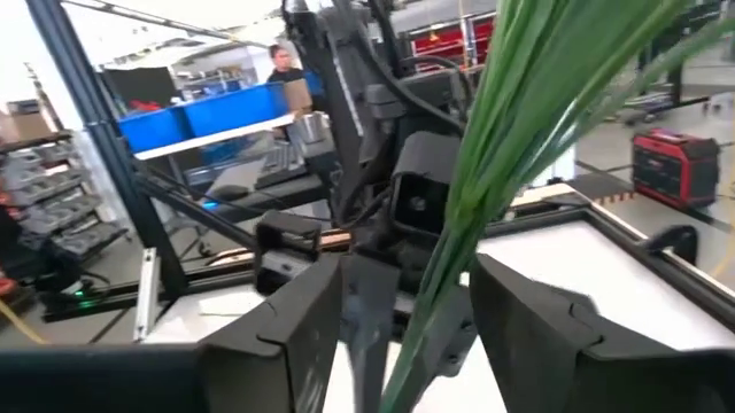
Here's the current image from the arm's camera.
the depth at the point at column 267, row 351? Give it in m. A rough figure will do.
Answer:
0.05
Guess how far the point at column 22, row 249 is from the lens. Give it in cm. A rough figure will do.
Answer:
64
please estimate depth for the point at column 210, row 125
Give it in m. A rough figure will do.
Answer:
2.24
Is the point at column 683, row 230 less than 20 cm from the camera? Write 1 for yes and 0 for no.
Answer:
0
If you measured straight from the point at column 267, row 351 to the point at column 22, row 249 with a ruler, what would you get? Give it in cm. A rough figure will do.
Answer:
84
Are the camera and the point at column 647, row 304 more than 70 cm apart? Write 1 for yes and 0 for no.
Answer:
0
